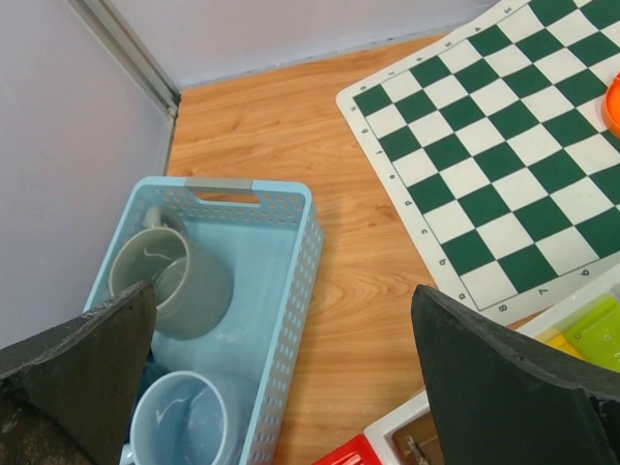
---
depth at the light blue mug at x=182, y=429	40.5 centimetres.
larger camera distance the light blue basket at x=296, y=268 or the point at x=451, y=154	The point at x=451, y=154.
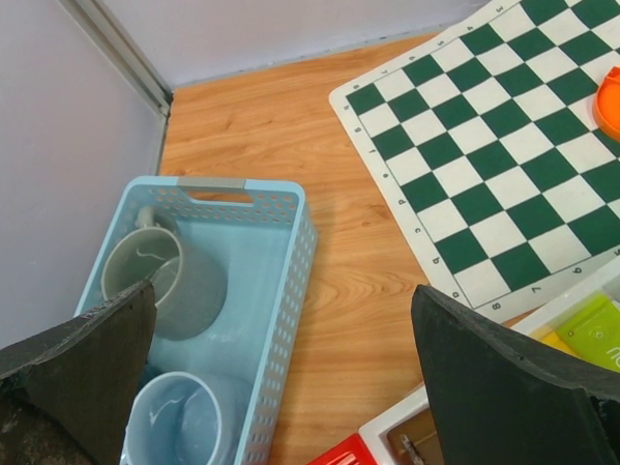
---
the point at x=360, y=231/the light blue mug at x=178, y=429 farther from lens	The point at x=360, y=231.
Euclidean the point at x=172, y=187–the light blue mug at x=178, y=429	23.7 centimetres.
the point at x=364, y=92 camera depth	54.8 centimetres.
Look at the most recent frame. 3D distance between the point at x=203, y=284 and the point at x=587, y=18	50.0 centimetres.
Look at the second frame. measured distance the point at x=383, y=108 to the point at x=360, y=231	15.9 centimetres.
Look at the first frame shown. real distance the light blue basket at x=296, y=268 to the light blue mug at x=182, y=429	18.6 centimetres.
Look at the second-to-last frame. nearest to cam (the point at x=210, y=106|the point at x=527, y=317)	The point at x=527, y=317.
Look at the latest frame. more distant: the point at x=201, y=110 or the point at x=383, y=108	The point at x=201, y=110.
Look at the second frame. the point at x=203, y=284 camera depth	43.6 centimetres.
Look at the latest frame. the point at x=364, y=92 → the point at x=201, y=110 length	22.9 centimetres.
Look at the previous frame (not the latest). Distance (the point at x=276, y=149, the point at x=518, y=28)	31.0 centimetres.
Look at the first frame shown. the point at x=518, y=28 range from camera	52.6 centimetres.
